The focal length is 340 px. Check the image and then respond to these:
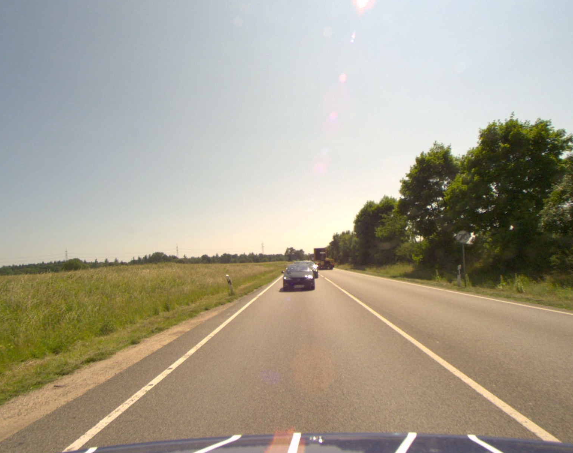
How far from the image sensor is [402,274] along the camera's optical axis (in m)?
28.1

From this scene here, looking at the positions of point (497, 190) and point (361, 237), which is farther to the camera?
point (361, 237)

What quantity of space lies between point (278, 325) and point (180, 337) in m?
2.48

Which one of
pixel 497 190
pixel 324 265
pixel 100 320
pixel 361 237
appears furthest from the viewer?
pixel 361 237

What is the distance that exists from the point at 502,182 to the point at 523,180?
1143mm

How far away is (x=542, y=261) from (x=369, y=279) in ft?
34.5

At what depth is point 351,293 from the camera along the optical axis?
15.5m

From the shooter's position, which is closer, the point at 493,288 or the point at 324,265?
the point at 493,288

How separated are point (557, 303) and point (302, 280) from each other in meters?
10.6

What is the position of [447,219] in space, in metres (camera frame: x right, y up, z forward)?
(12.57, 0.43, 26.12)

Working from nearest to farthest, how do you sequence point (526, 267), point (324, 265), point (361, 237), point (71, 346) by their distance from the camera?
1. point (71, 346)
2. point (526, 267)
3. point (324, 265)
4. point (361, 237)

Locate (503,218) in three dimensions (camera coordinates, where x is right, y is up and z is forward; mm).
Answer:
(12716, 421, 19570)

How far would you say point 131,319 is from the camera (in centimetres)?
1034

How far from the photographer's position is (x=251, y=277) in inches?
1168

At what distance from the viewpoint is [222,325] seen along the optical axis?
29.5 feet

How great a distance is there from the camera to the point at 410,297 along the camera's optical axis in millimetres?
13128

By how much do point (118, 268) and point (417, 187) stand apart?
105ft

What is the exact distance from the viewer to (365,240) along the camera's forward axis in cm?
5097

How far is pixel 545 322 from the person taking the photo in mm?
7758

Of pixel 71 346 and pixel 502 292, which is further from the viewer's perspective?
pixel 502 292

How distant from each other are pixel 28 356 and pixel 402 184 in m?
28.2

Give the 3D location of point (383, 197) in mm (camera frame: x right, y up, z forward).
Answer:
(14673, 4212, 51007)

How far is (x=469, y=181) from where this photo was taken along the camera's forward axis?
21963mm
